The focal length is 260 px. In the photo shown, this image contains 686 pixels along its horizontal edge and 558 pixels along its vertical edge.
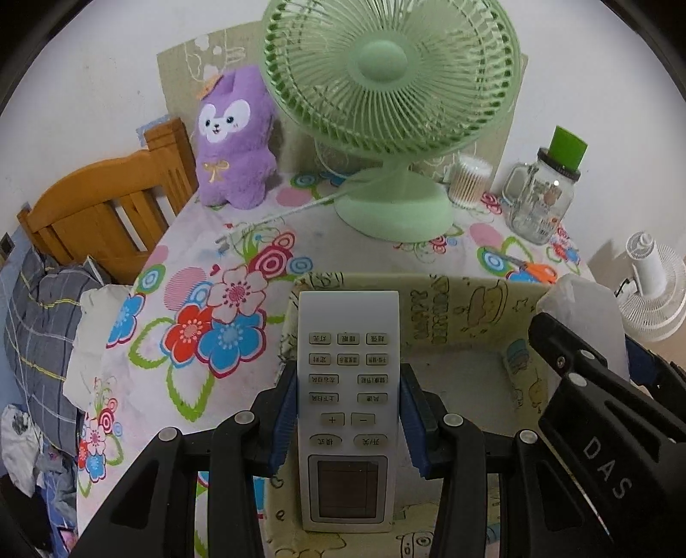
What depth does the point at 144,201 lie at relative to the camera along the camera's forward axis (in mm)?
415

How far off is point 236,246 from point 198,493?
282mm

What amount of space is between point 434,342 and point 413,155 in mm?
173

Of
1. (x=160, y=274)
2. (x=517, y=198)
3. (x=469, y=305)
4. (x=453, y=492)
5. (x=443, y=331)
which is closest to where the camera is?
(x=453, y=492)

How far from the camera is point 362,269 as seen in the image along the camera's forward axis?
0.290 m

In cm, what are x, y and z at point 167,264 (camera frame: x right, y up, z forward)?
(-24.1, 4.8, 29.6)

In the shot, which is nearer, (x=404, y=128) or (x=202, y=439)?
(x=202, y=439)

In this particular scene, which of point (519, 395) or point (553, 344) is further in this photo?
point (519, 395)

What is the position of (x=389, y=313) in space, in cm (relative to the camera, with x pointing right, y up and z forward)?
(1.8, -0.6, 11.1)

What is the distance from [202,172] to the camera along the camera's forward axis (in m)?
0.312

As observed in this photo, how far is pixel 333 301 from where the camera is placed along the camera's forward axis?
11.2 centimetres

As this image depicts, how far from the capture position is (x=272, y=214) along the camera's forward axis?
349 millimetres

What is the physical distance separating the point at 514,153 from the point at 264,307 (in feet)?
1.574

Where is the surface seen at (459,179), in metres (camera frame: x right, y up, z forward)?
(0.174, 0.184, 0.345)

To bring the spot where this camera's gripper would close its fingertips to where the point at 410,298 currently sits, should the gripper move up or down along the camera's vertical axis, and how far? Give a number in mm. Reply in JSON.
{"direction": "up", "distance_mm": 35}

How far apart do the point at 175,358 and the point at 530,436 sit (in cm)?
28.2

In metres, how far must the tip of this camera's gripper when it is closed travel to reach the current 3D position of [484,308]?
0.112

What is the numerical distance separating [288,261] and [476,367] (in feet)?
0.745

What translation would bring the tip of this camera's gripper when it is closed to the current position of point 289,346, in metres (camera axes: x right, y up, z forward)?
(-0.029, 0.011, 0.002)

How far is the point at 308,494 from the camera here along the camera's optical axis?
0.091 meters

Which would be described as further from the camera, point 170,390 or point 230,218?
point 230,218

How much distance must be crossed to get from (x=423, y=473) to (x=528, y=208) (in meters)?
0.388

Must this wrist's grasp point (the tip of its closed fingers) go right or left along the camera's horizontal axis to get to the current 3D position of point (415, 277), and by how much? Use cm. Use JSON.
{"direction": "right", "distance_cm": 4.3}

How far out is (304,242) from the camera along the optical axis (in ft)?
1.032

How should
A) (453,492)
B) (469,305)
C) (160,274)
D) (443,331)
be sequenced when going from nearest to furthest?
(453,492) < (469,305) < (443,331) < (160,274)

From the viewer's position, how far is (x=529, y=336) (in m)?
0.106

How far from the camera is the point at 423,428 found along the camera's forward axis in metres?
0.073
